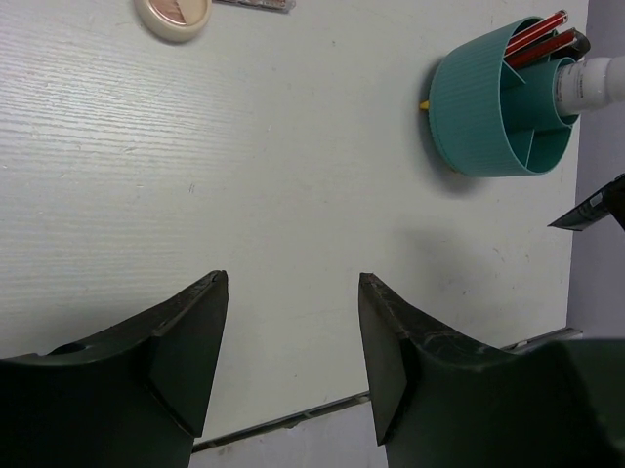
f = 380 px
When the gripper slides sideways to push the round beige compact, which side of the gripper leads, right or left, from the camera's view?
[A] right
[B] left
B
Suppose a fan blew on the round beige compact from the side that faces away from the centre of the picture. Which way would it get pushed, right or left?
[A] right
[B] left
A
